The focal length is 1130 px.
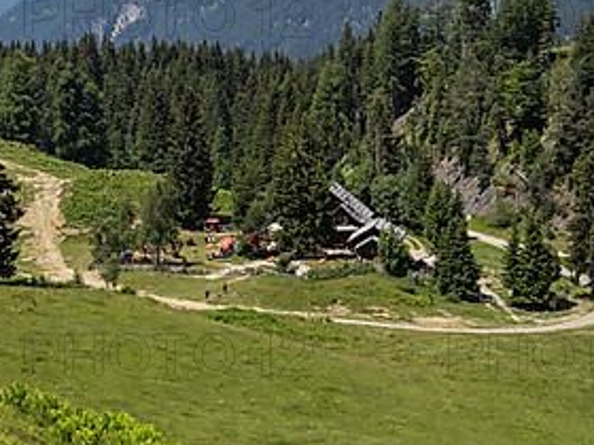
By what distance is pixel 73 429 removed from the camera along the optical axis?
3327 cm

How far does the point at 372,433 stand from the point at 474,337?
94.5 ft

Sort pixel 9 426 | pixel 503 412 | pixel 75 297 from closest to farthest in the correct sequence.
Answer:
pixel 9 426, pixel 503 412, pixel 75 297

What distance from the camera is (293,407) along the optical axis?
4833 centimetres

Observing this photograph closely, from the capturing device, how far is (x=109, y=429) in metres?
33.1

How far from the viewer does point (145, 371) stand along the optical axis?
1959 inches

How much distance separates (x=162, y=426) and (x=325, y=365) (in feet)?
46.7

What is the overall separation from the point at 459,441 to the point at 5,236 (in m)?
36.4

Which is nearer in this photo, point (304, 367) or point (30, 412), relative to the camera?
point (30, 412)

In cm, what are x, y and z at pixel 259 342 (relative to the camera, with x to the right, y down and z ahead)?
(-188, 594, 5722)

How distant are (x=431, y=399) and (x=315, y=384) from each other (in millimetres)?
5260

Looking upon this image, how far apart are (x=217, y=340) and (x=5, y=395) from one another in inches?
790

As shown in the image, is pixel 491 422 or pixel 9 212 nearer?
pixel 491 422

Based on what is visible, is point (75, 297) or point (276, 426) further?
point (75, 297)

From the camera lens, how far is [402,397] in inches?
2031

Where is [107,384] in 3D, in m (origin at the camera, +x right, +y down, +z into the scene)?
(-7.82, 6.65, 46.97)

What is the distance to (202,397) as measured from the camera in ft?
156

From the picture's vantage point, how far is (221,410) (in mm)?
46288

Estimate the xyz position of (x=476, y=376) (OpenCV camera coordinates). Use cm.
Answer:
(877, 751, 5728)

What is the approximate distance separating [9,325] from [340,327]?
23775 millimetres

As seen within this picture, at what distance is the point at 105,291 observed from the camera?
6647 centimetres

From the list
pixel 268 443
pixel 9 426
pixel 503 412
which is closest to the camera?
pixel 9 426

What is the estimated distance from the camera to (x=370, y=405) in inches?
1954
